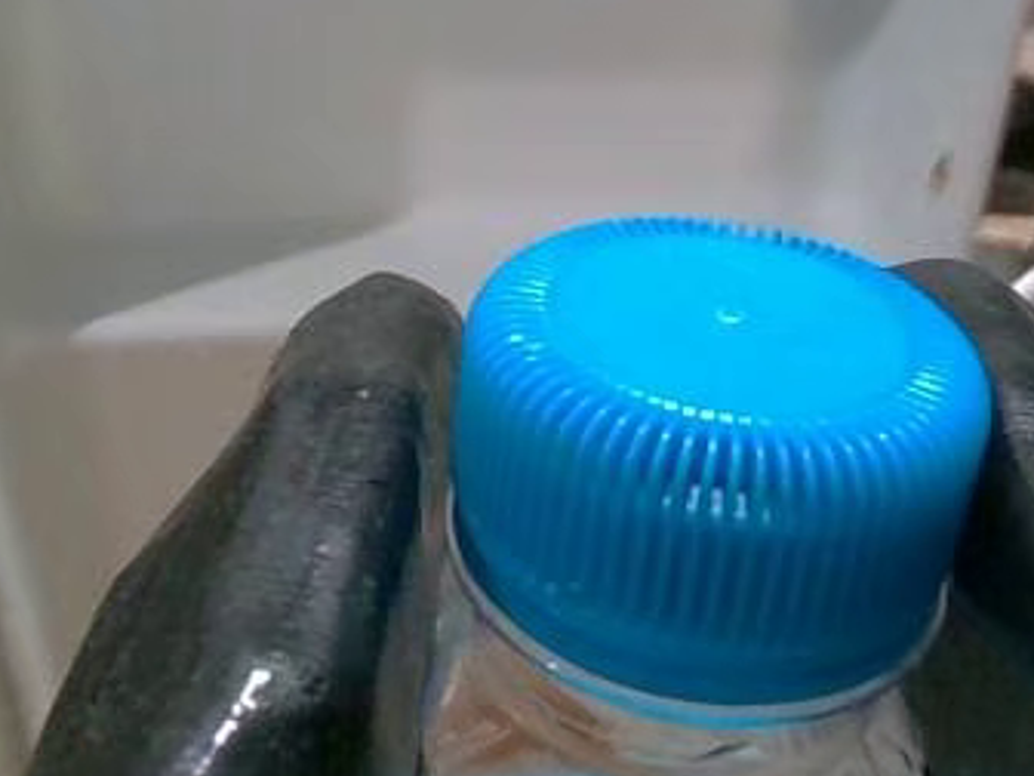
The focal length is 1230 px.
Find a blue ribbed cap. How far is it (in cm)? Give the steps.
Pixel: (721, 432)
Opposite edges: (457, 418), (963, 508)
Apparent size = sqrt((963 - 457)^2 + (508 - 418)^2) = 514 px
True size ≈ 2.9 cm
Distance = focal length * true size / apparent size = 1230 * 2.9 / 514 = 6.9 cm
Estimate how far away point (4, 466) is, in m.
0.454
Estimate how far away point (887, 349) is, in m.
0.072
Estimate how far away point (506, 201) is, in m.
0.502
